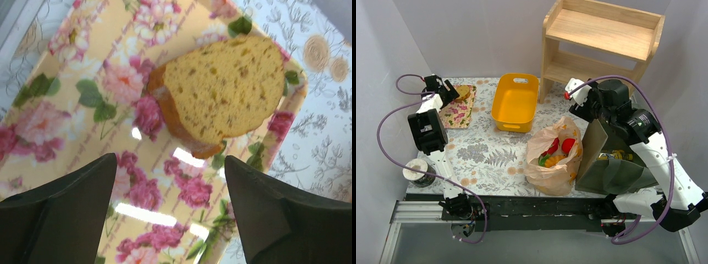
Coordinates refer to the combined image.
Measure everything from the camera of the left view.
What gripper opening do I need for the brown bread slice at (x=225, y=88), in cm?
7.7
